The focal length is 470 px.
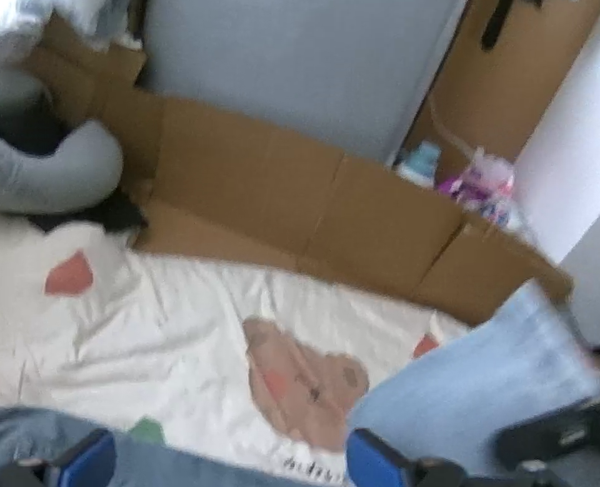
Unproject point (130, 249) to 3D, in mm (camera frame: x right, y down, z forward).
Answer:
(-266, 5, 694)

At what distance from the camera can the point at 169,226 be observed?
0.785 metres

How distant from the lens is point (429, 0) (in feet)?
1.910

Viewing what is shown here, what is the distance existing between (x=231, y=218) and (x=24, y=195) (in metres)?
0.372

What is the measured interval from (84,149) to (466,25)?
29.20 inches

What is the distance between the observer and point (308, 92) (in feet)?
2.273

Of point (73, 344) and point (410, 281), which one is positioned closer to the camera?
point (73, 344)

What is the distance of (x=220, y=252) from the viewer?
780mm

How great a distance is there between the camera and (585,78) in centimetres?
76.3

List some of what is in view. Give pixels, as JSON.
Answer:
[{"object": "lifted leg", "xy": [485, 363]}]

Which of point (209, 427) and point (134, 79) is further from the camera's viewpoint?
point (134, 79)

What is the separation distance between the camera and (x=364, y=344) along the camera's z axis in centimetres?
72.0

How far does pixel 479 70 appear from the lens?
865 millimetres

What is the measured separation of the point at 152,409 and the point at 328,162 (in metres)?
0.449

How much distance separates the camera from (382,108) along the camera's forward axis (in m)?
0.699

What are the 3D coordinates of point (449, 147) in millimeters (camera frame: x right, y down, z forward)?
(310, -204, 905)

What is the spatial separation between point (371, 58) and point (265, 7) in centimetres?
17.0
